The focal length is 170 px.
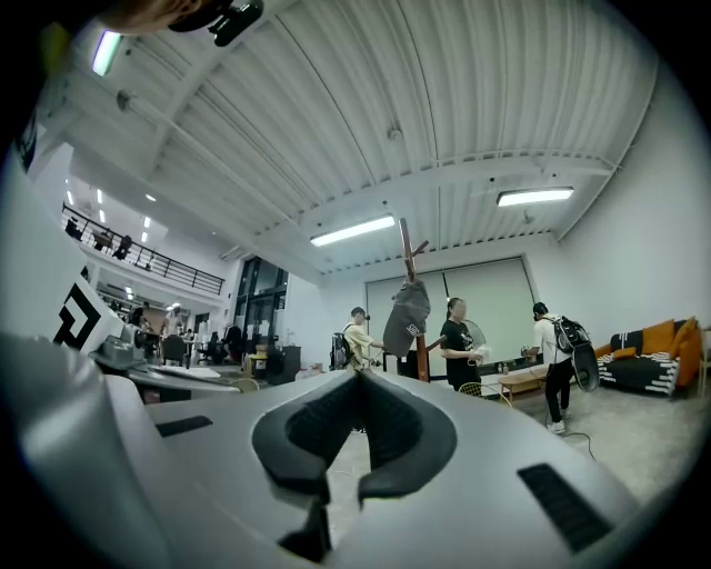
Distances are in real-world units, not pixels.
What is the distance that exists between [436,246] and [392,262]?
115.8cm

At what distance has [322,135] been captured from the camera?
1.405 metres

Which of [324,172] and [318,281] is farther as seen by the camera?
[318,281]

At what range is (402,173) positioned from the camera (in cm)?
192.9

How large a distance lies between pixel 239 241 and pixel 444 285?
452.9cm

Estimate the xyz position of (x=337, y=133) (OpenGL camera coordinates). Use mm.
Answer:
(-210, 1582, -1405)

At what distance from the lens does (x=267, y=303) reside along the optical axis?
6694 mm

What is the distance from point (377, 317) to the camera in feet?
14.391

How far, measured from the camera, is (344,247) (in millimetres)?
3620

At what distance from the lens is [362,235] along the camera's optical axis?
321.2 centimetres

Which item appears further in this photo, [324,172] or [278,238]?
[278,238]

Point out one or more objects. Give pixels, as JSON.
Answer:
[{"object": "cap", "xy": [407, 316]}, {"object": "stand", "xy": [410, 253]}]

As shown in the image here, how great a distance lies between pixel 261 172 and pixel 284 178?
31.1 cm

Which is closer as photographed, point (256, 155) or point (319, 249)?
point (256, 155)

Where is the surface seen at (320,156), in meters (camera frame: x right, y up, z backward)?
(-0.425, 1.494, -1.649)

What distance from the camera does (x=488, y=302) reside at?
3305 mm

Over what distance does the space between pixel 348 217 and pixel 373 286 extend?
235.5 centimetres

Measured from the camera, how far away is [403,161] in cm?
175.4
